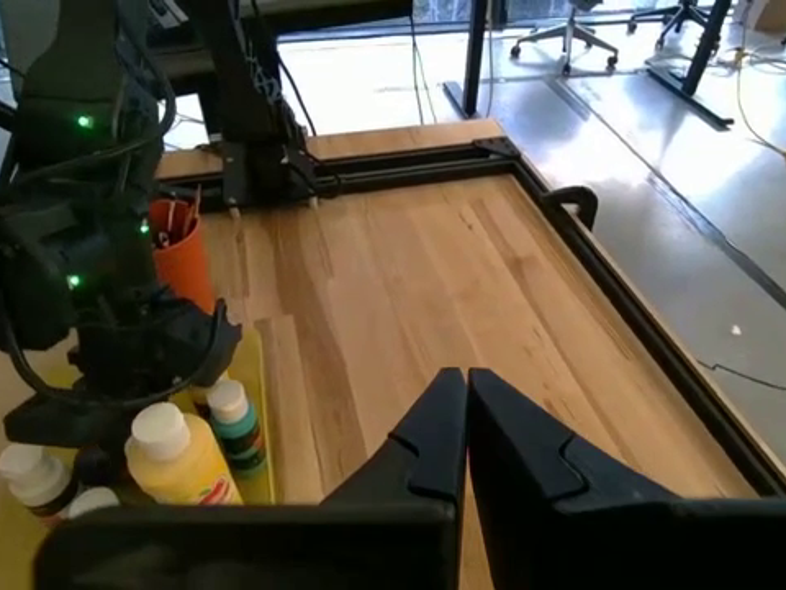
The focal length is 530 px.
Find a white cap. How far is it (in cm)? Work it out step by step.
Position in the image: (158, 426)
Opposite edges: (144, 408), (178, 454)
Span in the image = sqrt((178 - 144)**2 + (454 - 408)**2) = 57 px
Real span ~ 3.3 cm
Distance from the camera = focal length * real span / span in the image = 530 * 3.3 / 57 = 30.7 cm
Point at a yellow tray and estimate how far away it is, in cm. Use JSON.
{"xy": [15, 530], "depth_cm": 41.0}
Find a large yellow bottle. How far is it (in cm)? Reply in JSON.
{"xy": [176, 461], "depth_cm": 30.7}
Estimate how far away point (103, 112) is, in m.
0.32
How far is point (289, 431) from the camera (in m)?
0.49
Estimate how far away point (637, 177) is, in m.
2.46
